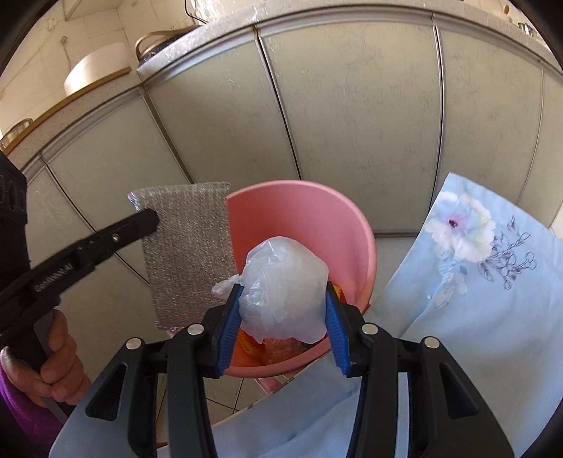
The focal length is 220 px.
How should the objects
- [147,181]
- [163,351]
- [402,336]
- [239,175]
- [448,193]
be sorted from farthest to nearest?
1. [239,175]
2. [147,181]
3. [448,193]
4. [402,336]
5. [163,351]

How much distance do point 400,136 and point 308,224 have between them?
366 mm

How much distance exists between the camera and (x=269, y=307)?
0.106m

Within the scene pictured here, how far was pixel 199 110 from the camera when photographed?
0.490 metres

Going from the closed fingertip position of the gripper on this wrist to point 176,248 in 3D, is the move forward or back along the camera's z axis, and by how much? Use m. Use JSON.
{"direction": "forward", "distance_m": 0.030}

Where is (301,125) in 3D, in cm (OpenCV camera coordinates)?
(4.7, -25.8, 48.1)

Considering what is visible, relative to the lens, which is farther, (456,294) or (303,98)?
(303,98)

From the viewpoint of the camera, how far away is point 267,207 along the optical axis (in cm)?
28.8

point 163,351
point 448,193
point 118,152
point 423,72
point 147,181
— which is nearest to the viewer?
point 163,351

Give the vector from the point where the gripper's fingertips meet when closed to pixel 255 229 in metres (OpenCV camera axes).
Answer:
(-0.039, -0.041, 0.178)

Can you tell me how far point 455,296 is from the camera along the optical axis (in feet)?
0.400

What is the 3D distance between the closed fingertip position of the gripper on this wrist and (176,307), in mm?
101

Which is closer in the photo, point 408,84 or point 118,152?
point 408,84

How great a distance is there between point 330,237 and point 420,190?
0.441m

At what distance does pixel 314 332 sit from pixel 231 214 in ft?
0.671

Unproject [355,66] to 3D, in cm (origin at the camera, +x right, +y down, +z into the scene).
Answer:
(15.5, -35.0, 33.8)

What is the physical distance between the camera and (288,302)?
0.107 meters

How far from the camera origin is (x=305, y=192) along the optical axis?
0.833ft

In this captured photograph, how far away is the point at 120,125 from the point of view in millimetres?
399

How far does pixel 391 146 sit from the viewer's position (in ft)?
1.506

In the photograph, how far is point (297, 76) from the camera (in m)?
0.387

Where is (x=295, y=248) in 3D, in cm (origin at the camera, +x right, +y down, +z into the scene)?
(0.7, 0.9, 12.3)

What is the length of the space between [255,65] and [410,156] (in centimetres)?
43.7

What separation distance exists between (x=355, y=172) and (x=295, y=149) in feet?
0.569

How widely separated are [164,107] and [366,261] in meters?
0.653

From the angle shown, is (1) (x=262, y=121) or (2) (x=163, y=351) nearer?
(2) (x=163, y=351)

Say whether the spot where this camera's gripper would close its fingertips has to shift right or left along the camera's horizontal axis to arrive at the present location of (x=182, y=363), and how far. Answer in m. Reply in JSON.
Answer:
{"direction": "left", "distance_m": 0.034}
